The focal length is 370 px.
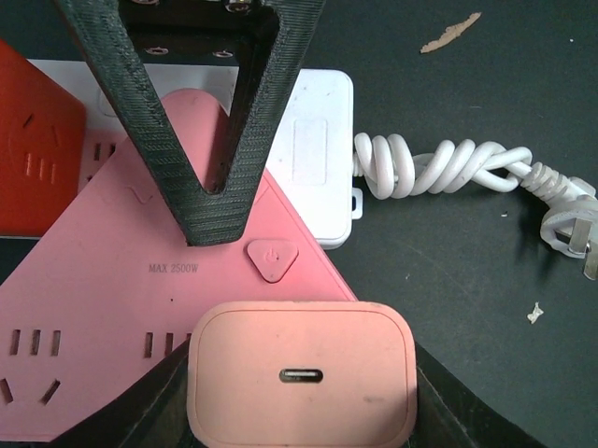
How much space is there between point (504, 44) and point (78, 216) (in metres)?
0.224

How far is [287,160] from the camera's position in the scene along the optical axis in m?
0.153

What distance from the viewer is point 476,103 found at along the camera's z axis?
0.636 ft

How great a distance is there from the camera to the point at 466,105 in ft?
0.635

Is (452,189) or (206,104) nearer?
(206,104)

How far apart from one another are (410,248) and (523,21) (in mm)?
145

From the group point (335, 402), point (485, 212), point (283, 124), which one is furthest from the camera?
point (485, 212)

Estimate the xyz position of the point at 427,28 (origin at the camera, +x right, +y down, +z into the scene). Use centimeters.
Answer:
(7.0, -10.9, 19.9)

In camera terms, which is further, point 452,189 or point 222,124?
point 452,189

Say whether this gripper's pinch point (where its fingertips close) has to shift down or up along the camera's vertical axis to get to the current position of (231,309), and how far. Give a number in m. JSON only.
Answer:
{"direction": "up", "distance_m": 0.017}

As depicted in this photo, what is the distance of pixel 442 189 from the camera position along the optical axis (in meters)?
0.165

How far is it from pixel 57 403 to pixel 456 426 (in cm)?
11.6

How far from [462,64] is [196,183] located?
0.561 ft

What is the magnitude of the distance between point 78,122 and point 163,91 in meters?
0.036

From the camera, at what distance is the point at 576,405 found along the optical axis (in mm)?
173

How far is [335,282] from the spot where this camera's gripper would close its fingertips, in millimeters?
29

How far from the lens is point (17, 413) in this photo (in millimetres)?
112

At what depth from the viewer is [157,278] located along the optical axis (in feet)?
0.386

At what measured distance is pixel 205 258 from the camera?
119 mm

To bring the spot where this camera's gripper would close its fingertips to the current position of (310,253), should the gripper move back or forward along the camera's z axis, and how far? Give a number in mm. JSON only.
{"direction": "forward", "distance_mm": 23}

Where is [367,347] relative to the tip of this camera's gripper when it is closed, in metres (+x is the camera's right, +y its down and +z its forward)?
(0.012, -0.010, -0.026)

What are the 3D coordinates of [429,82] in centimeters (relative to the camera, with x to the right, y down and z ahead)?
(6.9, -7.7, 19.5)

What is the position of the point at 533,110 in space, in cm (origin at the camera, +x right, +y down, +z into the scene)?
(12.5, -6.2, 19.4)

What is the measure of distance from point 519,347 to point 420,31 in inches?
6.80

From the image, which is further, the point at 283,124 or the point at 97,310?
the point at 283,124

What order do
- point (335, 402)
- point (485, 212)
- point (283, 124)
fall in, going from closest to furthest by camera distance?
1. point (335, 402)
2. point (283, 124)
3. point (485, 212)

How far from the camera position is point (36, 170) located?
4.94 inches
